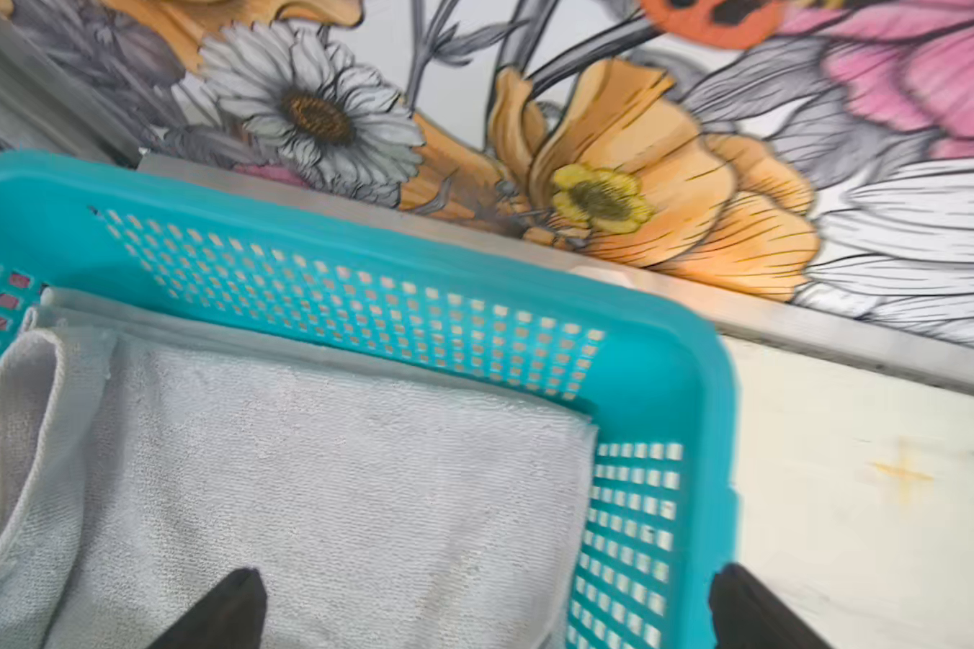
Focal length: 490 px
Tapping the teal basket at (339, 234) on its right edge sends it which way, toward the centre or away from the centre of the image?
away from the centre
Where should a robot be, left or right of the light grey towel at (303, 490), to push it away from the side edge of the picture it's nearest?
left
